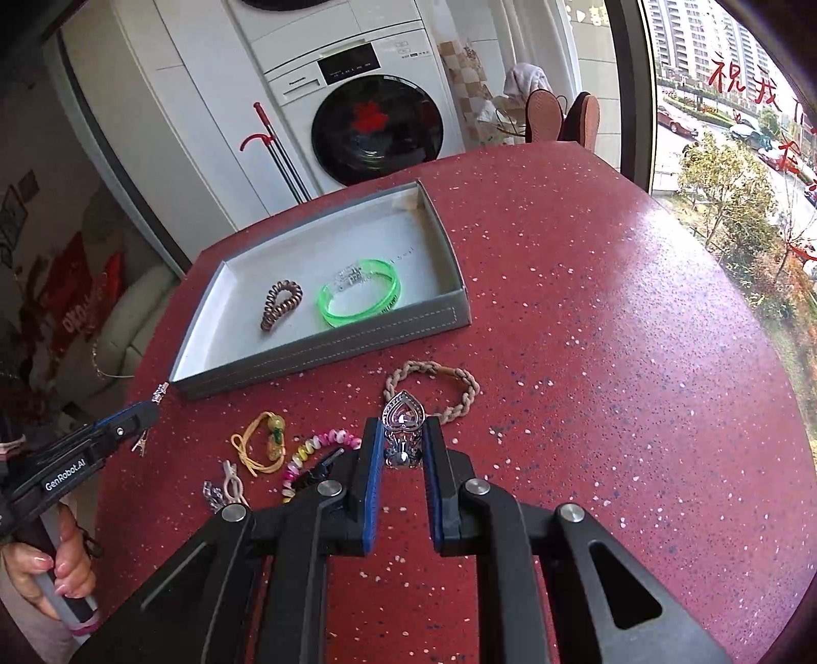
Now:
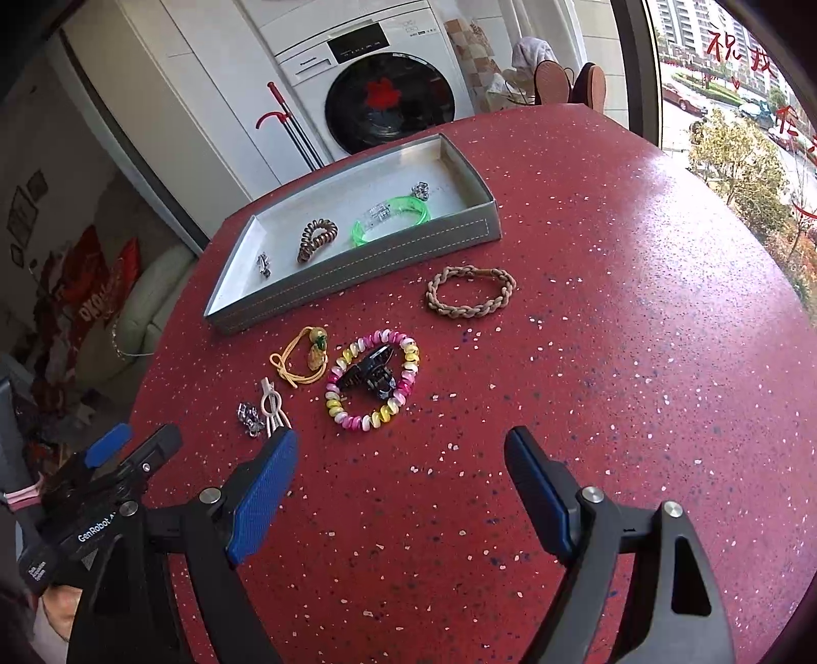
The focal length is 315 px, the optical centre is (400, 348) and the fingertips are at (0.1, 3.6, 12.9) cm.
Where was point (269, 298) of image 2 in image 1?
[229, 374]
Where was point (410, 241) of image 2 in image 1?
[370, 330]
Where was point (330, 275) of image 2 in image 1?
[288, 359]
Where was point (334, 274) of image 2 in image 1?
[292, 358]
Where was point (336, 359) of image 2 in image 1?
[292, 454]
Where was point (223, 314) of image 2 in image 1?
[187, 383]
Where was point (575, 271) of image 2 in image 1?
[547, 372]
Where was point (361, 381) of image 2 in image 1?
[314, 484]
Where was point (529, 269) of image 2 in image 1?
[496, 367]
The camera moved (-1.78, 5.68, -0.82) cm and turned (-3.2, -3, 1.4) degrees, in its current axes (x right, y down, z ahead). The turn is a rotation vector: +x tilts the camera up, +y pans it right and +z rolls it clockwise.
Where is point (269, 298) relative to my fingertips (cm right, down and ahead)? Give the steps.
Same point in image 1: (229, 374)
Lens distortion: too large to triangulate
Depth ≈ 26.1 cm
Right of the camera ≈ -11.7 cm
Down from the camera ≈ -4.5 cm
Offset = (right, down, depth) - fingertips = (-11.7, -4.5, 26.1) - (0.1, 3.6, 12.9) = (-11.8, -8.1, 13.2) cm
Would closing now pinch that exact spot? no
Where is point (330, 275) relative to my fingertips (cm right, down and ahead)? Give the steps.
Same point in image 1: (288, 359)
Lens distortion: small
Without the rotation = (288, 359) rotated by (3.2, 3, -1.4) degrees = (306, 344)
Disparity in y = 344 - 275 = 69 px
Pixels from centre = 344 - 348 = -4 px
Depth = (focal length · move down - pixels from centre · move ahead) / disparity = (315 · 5.68 - (-4) · (-0.82)) / 69 = (1789.2 - 3.28) / 69 = 1785.92 / 69 = 25.9 cm
Right of the camera ≈ -6.0 cm
Down from the camera ≈ -6.2 cm
Offset = (right, down, depth) - fingertips = (-6.0, -6.2, 25.9) - (0.1, 3.6, 12.9) = (-6.1, -9.8, 13.0) cm
Would closing now pinch that exact spot? no
